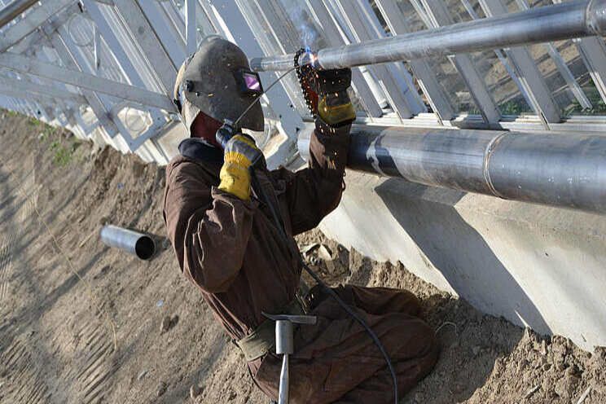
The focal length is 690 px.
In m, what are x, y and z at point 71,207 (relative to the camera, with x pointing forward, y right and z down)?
(12.17, -4.08, 0.09)

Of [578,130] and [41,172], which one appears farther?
[41,172]

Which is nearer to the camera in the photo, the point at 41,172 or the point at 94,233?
the point at 94,233

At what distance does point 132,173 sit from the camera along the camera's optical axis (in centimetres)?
1055

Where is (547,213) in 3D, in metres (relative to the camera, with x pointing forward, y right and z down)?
(2.83, 1.00, 0.05)

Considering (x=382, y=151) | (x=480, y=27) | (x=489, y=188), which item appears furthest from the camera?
(x=382, y=151)

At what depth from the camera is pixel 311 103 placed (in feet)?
12.0

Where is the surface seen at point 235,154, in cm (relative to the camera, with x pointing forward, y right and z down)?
(315, -31, -22)

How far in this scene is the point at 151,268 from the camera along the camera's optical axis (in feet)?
26.8

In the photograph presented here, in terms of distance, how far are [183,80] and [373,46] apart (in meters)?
1.24

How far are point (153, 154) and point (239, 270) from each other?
6.99m

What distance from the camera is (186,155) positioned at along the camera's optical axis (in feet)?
11.4

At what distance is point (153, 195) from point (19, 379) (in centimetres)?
294

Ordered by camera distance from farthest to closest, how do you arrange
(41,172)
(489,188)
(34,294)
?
1. (41,172)
2. (34,294)
3. (489,188)

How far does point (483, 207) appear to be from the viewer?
3.16 m

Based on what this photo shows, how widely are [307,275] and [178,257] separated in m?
2.30

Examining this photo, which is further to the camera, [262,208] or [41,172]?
[41,172]

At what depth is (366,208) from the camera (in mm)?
4355

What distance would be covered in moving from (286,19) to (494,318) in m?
2.68

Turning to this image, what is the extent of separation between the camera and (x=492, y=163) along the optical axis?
2797 mm

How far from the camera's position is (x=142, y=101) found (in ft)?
20.1

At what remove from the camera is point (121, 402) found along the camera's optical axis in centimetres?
604

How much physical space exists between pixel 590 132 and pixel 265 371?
1877 millimetres
